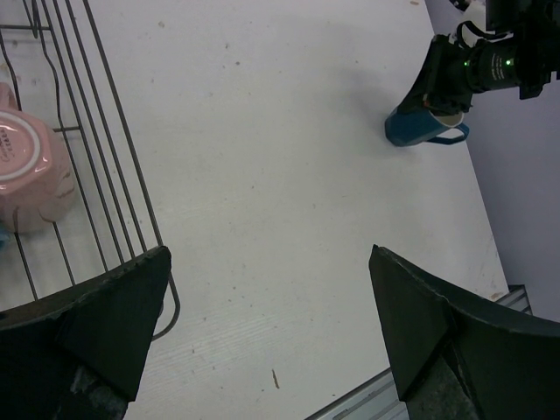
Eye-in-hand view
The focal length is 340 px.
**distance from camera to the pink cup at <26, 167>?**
Around 0.222 m.

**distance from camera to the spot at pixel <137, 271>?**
Around 0.118 m.

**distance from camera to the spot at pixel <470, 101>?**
Around 0.487 m.

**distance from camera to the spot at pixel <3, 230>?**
Around 0.256 m.

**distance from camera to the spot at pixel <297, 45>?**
Around 0.550 m.

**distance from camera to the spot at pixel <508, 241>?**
Around 0.769 m.

